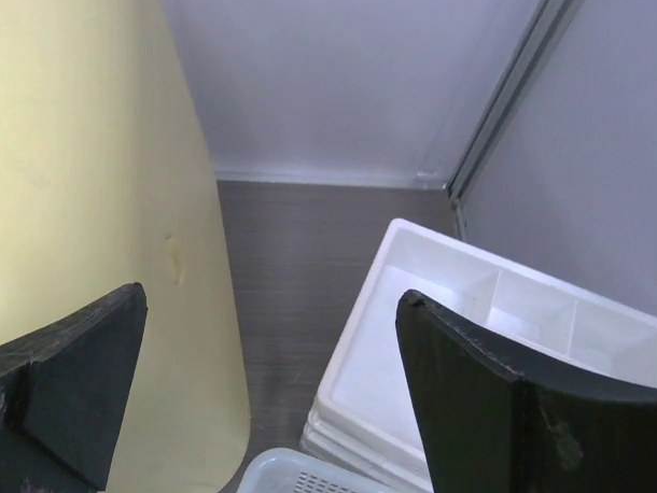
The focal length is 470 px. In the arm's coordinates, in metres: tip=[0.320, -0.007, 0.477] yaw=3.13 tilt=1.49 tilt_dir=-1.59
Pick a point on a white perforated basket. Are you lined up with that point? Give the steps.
White perforated basket: pixel (284, 472)
Where the gripper would land if lowered vertically: (263, 478)
Error right in the picture ≈ 0.022 m
Error up in the picture ≈ 0.007 m
Picture right, in the arm's axes = (cos(yaw), sin(yaw)) = (cos(3.13), sin(3.13)) = (-1.000, 0.012)
Picture up, in the arm's axes = (-sin(yaw), cos(yaw)) = (-0.012, -1.000)
Move = error right × picture right + error up × picture up = 0.022 × (-1.000, 0.012) + 0.007 × (-0.012, -1.000) = (-0.022, -0.007) m
New position = tip + move = (0.320, -0.007) + (-0.022, -0.007) = (0.298, -0.014) m
Distance to move = √((-0.022)² + (-0.007)²) = 0.023 m
Lined up (within 0.02 m)? 0.023 ≥ 0.02, so no
